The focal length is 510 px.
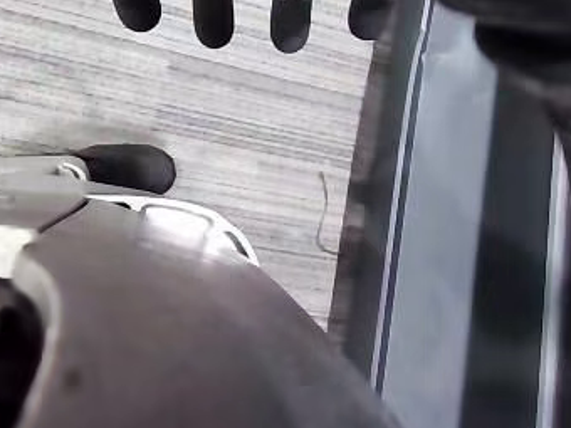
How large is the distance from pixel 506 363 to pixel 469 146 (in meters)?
0.23

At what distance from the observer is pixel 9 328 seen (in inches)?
3.53

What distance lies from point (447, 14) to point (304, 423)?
55.1cm

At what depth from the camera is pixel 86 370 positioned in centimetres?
7.1

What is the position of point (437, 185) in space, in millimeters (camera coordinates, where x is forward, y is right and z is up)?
(541, 159, 31)

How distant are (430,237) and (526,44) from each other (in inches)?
19.12

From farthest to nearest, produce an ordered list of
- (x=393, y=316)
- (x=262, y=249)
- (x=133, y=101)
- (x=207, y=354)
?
(x=262, y=249), (x=133, y=101), (x=393, y=316), (x=207, y=354)

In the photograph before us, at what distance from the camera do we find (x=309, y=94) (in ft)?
2.10

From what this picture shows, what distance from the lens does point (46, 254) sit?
100mm

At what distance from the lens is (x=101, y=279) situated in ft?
0.31

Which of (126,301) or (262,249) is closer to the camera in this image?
(126,301)

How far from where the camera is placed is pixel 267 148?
2.061 feet

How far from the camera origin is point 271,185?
633mm

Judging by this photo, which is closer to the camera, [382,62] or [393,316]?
[393,316]

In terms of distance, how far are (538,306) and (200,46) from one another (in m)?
0.48

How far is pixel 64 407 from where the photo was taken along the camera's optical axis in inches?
2.53

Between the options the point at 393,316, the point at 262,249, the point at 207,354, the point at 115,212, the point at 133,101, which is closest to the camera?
the point at 207,354

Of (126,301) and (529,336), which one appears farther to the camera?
(529,336)

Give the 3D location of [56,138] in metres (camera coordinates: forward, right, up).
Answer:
(0.551, -0.253, 0.084)

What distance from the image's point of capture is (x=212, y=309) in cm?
9.9

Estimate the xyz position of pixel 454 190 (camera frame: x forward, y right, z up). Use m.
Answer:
(0.547, 0.178, 0.026)

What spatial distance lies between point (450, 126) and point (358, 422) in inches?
19.60

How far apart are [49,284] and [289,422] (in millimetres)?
47
